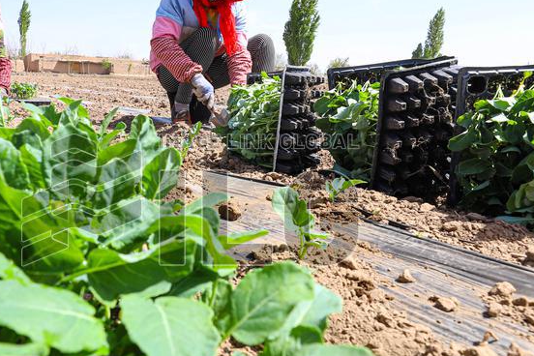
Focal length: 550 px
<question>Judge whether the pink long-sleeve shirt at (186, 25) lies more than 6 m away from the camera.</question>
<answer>no</answer>
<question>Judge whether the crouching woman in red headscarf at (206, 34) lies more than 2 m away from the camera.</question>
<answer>yes</answer>
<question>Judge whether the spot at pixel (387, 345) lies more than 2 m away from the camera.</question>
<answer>no</answer>
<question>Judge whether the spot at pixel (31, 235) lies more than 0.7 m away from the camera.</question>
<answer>yes</answer>
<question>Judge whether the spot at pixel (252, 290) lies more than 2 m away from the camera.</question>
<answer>no</answer>
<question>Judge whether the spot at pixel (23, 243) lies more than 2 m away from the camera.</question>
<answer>no</answer>
